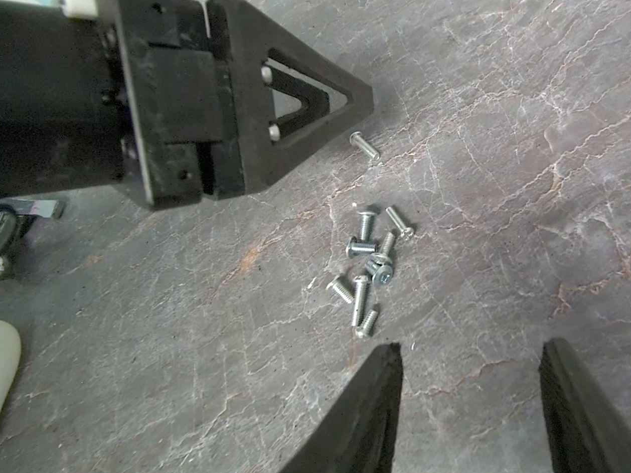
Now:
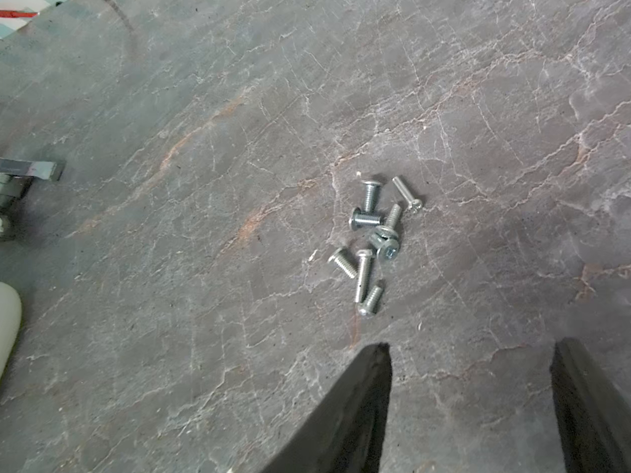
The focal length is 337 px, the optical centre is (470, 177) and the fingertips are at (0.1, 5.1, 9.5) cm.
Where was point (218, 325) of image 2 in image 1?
[220, 354]
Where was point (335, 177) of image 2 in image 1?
[332, 208]
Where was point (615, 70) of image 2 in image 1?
[583, 107]
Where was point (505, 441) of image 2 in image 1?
[493, 450]
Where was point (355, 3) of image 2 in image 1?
[350, 46]
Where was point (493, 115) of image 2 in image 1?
[477, 148]
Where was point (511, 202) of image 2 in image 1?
[495, 227]
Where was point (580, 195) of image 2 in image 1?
[555, 220]
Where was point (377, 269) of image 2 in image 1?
[373, 293]
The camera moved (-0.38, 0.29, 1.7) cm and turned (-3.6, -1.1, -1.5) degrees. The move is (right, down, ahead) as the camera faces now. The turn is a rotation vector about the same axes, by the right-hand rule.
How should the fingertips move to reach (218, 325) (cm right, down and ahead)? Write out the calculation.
Match in image 1: (220, 354)
Lens distortion: small
Without the rotation = (220, 354) rotated by (3.6, 1.1, 1.5) degrees = (233, 319)
Parallax in x = 233 - 218 = 15 px
Pixels from centre = 233 - 470 = -237 px
Depth = (focal length * move right - pixels from centre * move ahead) / parallax = (337 * (-0.38) - (-237) * 1.7) / 15 = (-128.06 - (-402.9)) / 15 = 274.84 / 15 = 18.3 cm
Right of the camera: about -13.7 cm
Down from the camera: about 7.5 cm
Offset = (right, down, depth) - fingertips = (-13.7, 7.5, 18.3) - (0.1, 5.1, 9.5) = (-13.8, 2.4, 8.8) cm
Is that point where the fingertips would close? no
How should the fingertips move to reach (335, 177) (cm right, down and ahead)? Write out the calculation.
Match in image 1: (332, 208)
Lens distortion: small
Without the rotation = (332, 208) rotated by (3.6, 1.1, 1.5) degrees = (339, 183)
Parallax in y = 183 - 177 = 6 px, too small to triangulate
Estimated depth: about 19.7 cm
Right of the camera = (x - centre x) * depth / focal length = (335 - 470) * 19.7 / 337 = -7.9 cm
Down from the camera = (y - centre y) * depth / focal length = (177 - 177) * 19.7 / 337 = 0.0 cm
Offset = (right, down, depth) - fingertips = (-7.9, 0.0, 19.7) - (0.1, 5.1, 9.5) = (-8.0, -5.1, 10.2) cm
Is that point where the fingertips would close? no
